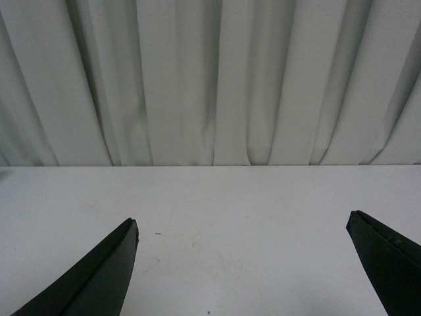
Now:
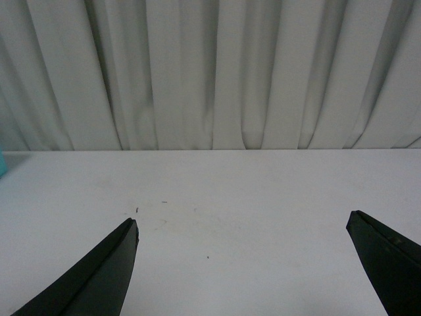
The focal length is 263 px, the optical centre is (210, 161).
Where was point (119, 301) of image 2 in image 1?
on the gripper
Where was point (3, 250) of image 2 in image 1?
out of view
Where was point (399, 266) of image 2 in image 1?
on the gripper
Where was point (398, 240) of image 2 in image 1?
on the gripper
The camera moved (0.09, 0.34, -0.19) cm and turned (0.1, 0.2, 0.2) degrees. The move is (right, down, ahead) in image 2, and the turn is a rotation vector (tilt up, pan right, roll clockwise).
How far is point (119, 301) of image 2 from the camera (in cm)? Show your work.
In image 1: it moves with the camera, so can't triangulate
Depth ≈ 8.5 cm
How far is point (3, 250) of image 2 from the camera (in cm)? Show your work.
In image 1: out of view, so can't triangulate
Depth ≈ 40.8 cm
